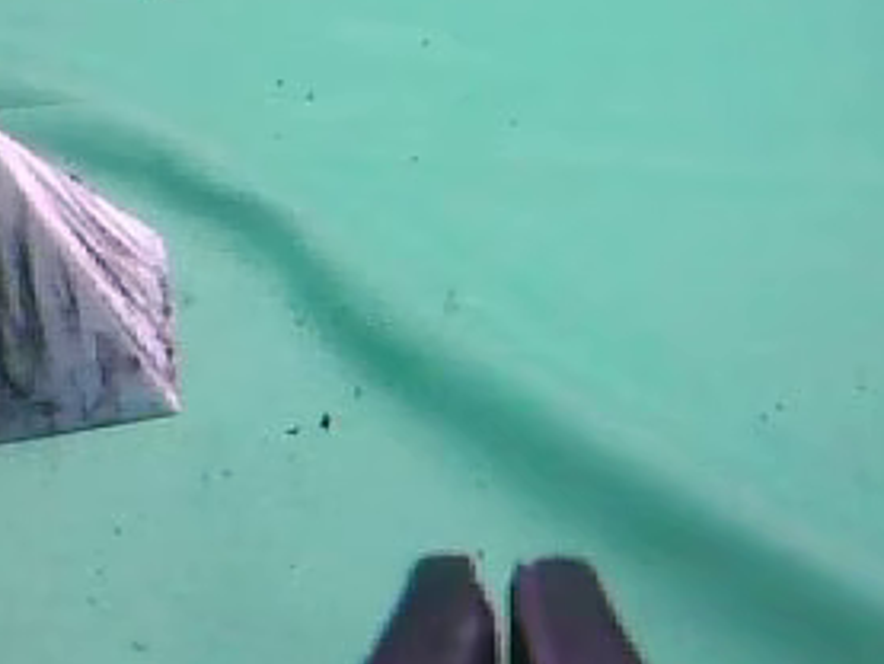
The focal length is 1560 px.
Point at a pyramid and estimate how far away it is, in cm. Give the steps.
Pixel: (30, 314)
Edges: (9, 139), (29, 435)
Span in pixels = √((29 − 9)² + (435 − 139)²) = 297 px
Actual span ≈ 6.2 cm
Distance from the camera = focal length × actual span ÷ span in pixels = 1560 × 6.2 ÷ 297 = 32.6 cm
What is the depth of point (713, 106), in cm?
41.2
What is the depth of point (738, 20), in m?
0.45
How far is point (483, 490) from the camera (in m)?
0.31
